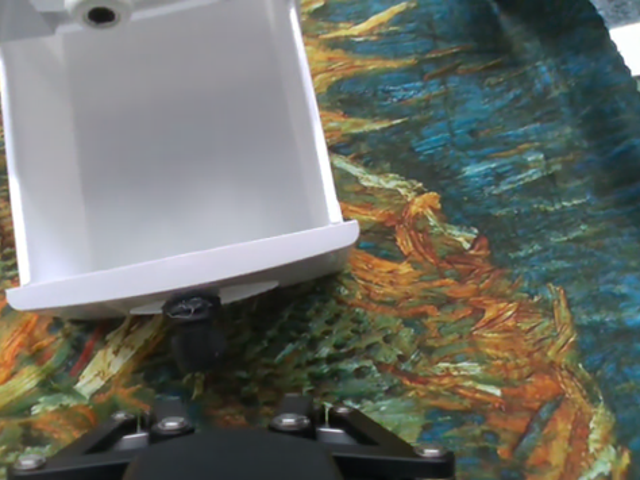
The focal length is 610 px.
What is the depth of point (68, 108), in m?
0.40
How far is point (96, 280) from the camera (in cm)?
28.9
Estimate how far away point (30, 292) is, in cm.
29.2
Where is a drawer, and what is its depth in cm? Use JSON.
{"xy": [155, 149], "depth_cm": 39.1}
